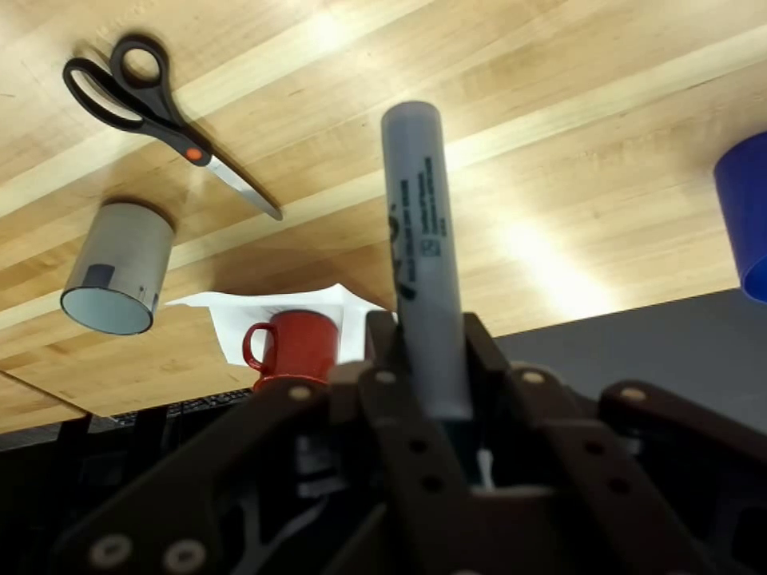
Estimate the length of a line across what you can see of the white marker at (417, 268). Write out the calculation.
Actual size ≈ 1.7 cm
Endpoints: (393, 271), (456, 264)
Apparent size = √((456 - 393)² + (271 - 264)²) = 63 px
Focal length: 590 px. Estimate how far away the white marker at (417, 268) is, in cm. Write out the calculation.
Depth = focal length · actual size / apparent size = 590 · 1.7 / 63 = 15.9 cm
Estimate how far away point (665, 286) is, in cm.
55.2
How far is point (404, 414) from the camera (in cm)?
10.9
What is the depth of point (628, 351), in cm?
152.3
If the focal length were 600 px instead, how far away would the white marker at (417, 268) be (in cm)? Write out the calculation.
Depth = focal length · actual size / apparent size = 600 · 1.7 / 63 = 16.2 cm
